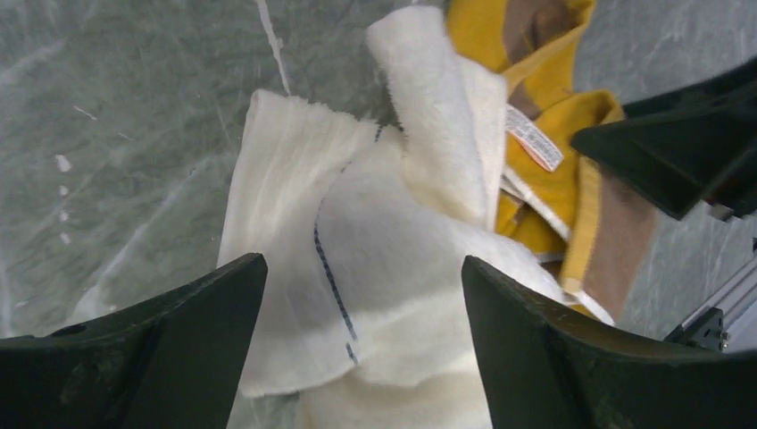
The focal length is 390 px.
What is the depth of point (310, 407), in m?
0.206
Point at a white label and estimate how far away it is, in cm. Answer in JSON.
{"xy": [544, 152], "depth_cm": 25.4}
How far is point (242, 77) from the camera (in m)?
0.185
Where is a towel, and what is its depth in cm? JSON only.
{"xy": [369, 312], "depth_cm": 18.0}
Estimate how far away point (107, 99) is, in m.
0.160
